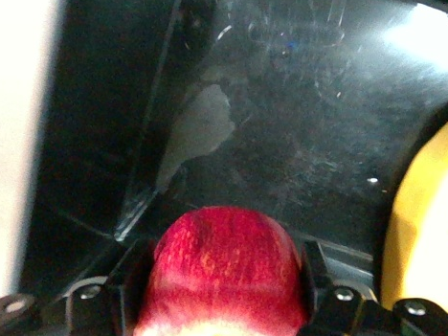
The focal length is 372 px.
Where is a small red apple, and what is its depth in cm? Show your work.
Location: (218, 279)
Edge pixels: (148, 280), (301, 280)
Apparent span = 301 - 148 = 153 px
Physical span ≈ 5.5 cm
Depth = focal length × physical span / apparent span = 372 × 5.5 / 153 = 13.4 cm
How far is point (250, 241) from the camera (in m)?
0.142
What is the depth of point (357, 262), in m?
0.250
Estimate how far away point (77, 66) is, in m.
0.157
